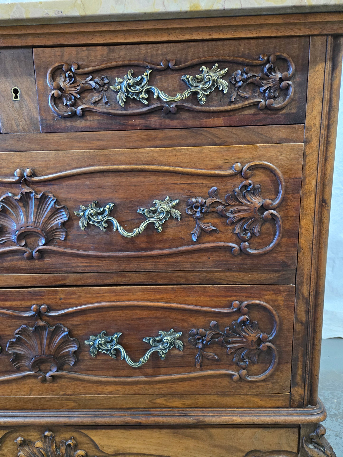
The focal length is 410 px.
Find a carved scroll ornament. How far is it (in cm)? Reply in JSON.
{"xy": [169, 103], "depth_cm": 60.7}
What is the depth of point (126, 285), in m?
0.656
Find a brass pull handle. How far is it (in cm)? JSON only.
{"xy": [149, 214], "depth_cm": 62.5}
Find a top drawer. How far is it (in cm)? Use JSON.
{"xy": [173, 85], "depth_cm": 60.4}
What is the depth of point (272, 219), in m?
0.629
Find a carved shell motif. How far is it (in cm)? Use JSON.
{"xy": [42, 348], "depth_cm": 66.6}
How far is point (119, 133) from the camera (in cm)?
61.7
